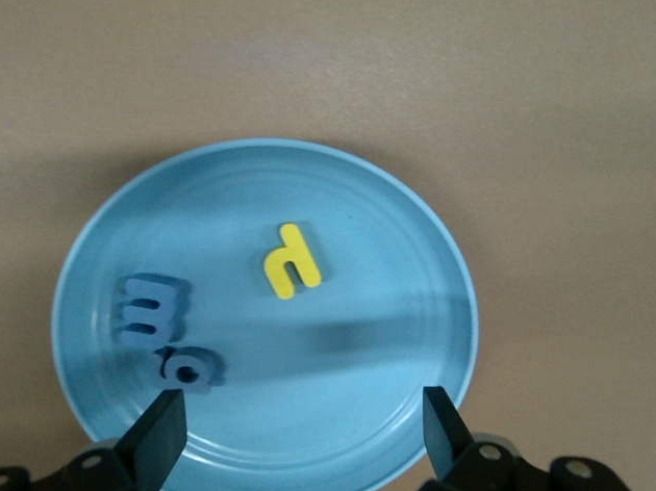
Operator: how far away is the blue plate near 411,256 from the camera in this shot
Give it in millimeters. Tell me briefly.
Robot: Around 200 mm.
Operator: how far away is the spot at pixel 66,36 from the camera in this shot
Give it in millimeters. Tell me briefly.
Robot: Around 170 mm.
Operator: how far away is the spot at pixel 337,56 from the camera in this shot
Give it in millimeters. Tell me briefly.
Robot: Around 180 mm.
